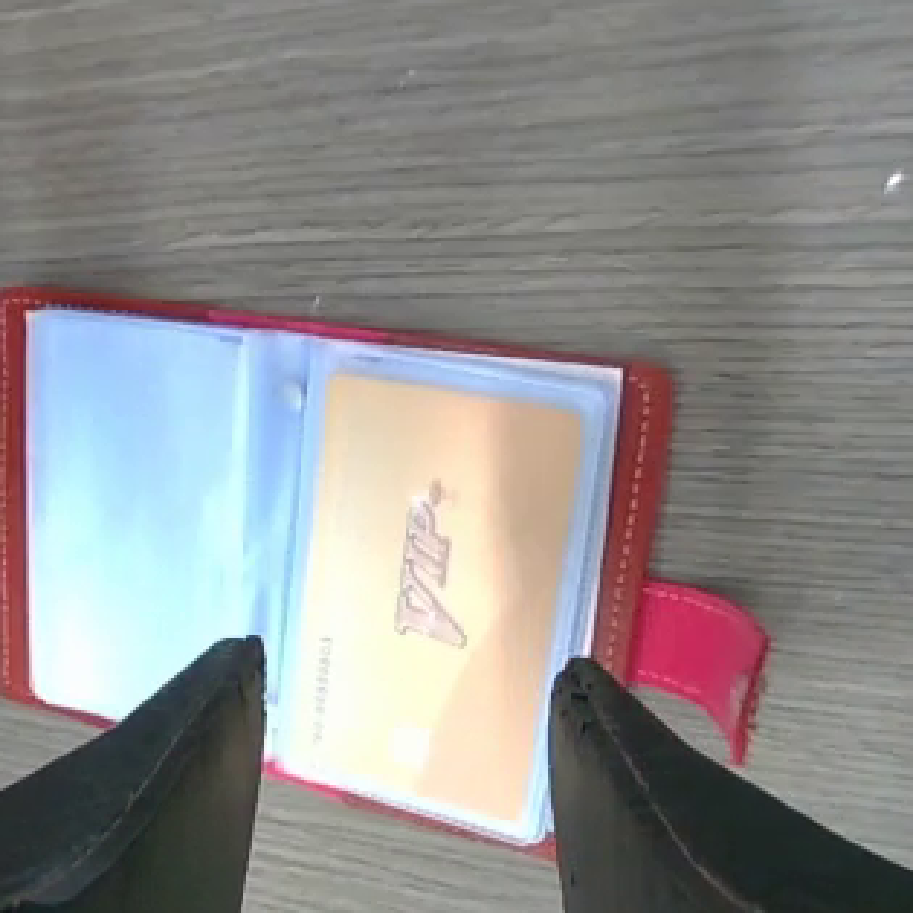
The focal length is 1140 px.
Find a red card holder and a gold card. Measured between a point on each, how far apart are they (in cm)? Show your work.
Red card holder: pixel (665, 636), depth ≈ 21.8 cm
Gold card: pixel (447, 485), depth ≈ 22.5 cm
Gap in the image plane ≈ 5.1 cm
Depth gap = 22.5 - 21.8 = 0.7 cm
Distance = √(gap in the image plane² + depth gap²) = √(5.1² + 0.7²) = 5.1 cm
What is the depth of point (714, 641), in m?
0.214
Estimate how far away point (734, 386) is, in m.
0.207
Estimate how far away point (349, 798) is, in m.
0.256
